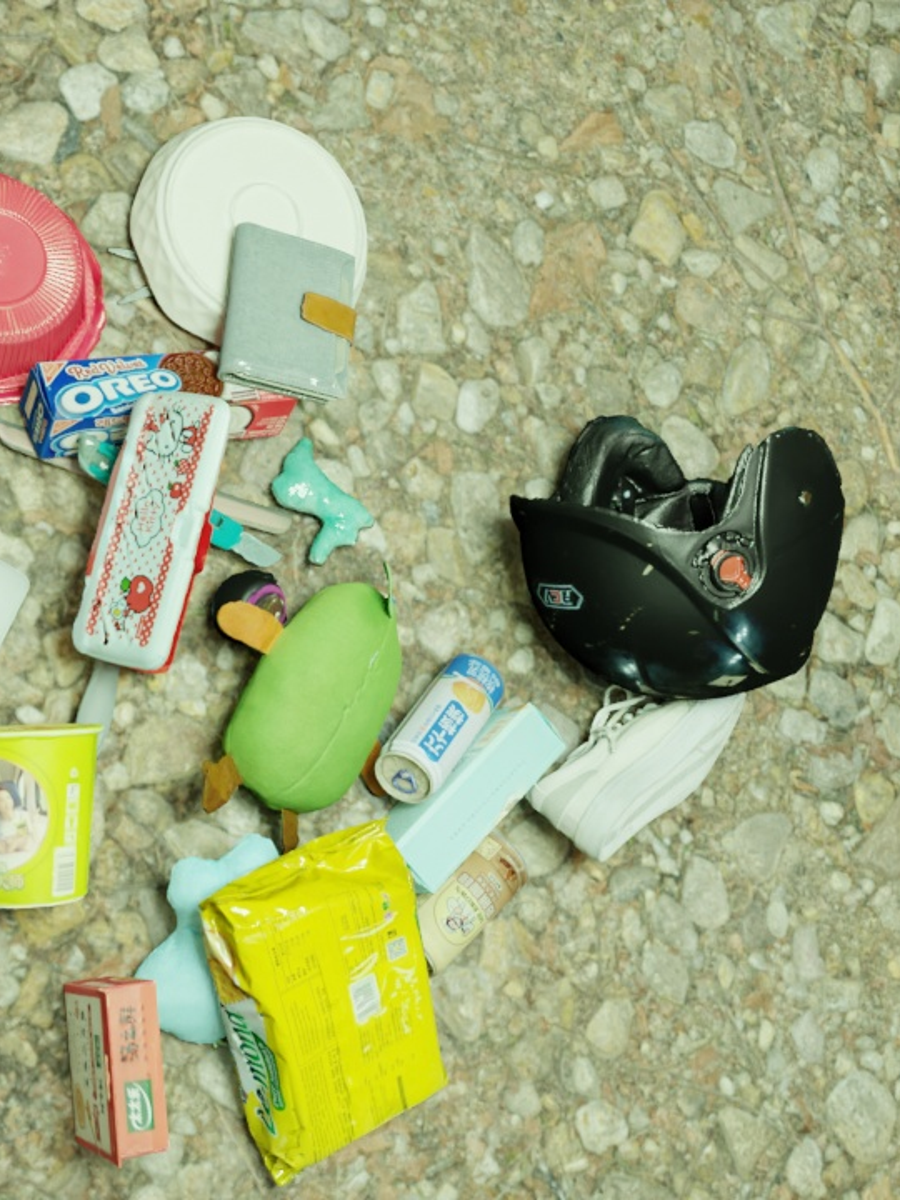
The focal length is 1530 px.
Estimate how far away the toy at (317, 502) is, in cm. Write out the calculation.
Edge pixels: (284, 456), (354, 543)
True size ≈ 9.0 cm
Size in the image = √((354 - 284)² + (543 - 456)²) = 112 px
Depth = focal length × true size / size in the image = 1530 × 9.0 / 112 = 122.9 cm
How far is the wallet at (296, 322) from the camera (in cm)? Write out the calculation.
Edge pixels: (289, 234), (289, 396)
True size ≈ 12.7 cm
Size in the image = 396 - 234 = 162 px
Depth = focal length × true size / size in the image = 1530 × 12.7 / 162 = 119.9 cm
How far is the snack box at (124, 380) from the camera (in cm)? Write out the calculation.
Edge pixels: (24, 427), (296, 400)
True size ≈ 21.1 cm
Size in the image = √((296 - 24)² + (427 - 400)²) = 273 px
Depth = focal length × true size / size in the image = 1530 × 21.1 / 273 = 118.3 cm
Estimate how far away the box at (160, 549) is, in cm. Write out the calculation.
Edge pixels: (191, 393), (116, 665)
True size ≈ 20.3 cm
Size in the image = √((191 - 116)² + (665 - 393)²) = 282 px
Depth = focal length × true size / size in the image = 1530 × 20.3 / 282 = 110.1 cm
